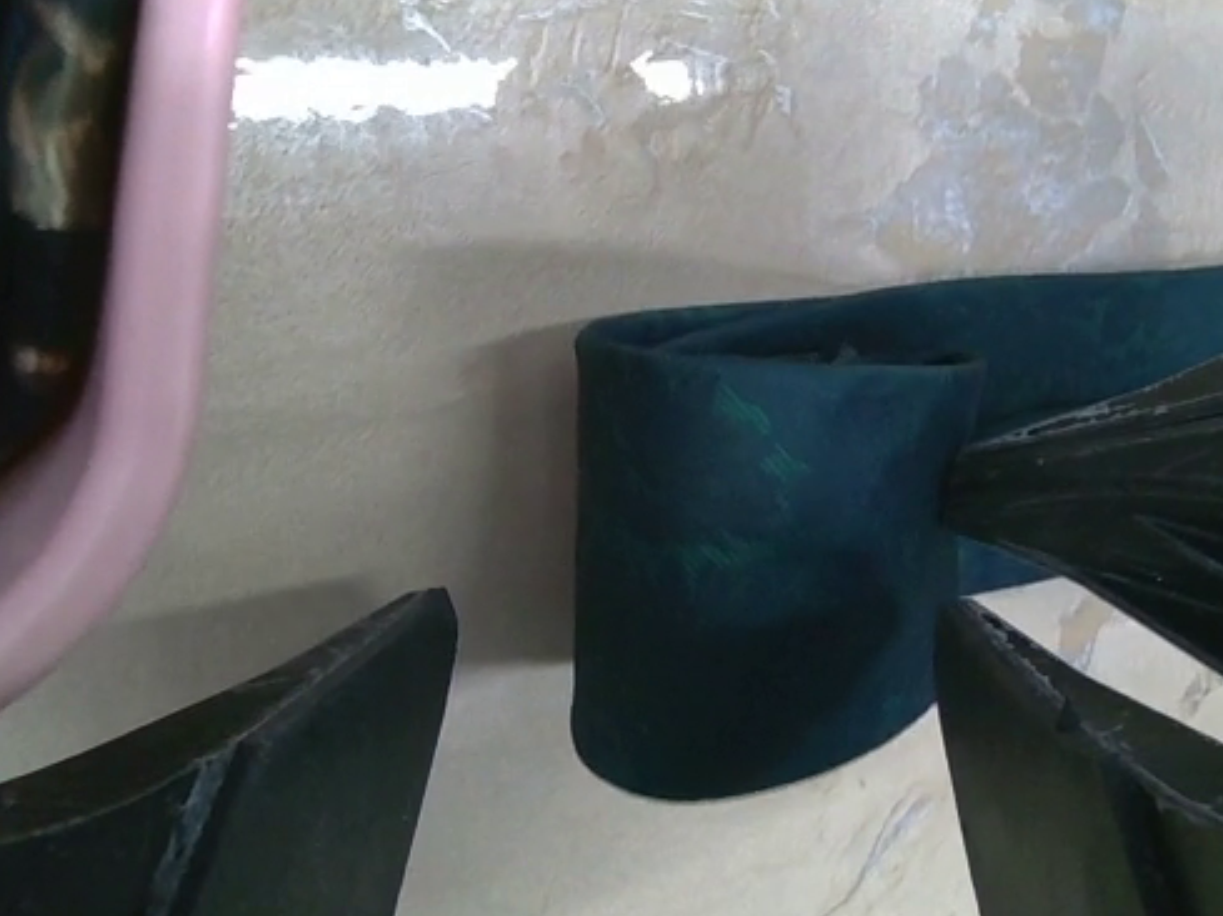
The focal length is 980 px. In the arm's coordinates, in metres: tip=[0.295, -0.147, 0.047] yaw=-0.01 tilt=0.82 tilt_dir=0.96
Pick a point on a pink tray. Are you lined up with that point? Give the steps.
Pink tray: pixel (36, 559)
Spot straight below the gripper: (690, 614)
Offset right in the image ≈ -0.076 m
Offset up in the image ≈ 0.030 m
Image right, in the arm's axes = (cos(yaw), sin(yaw)) = (cos(-0.01), sin(-0.01)) = (1.000, -0.010)
Image up, in the arm's axes = (-sin(yaw), cos(yaw)) = (0.010, 1.000)
Move = offset right * image right + offset up * image up = -0.076 * (1.000, -0.010) + 0.030 * (0.010, 1.000) = (-0.076, 0.031) m
New position = tip + move = (0.295, -0.147) + (-0.076, 0.031) = (0.219, -0.116) m
Length of the move = sqrt((-0.076)^2 + 0.031^2) = 0.082 m
Lined up (within 0.02 m)? 0.082 >= 0.02, so no
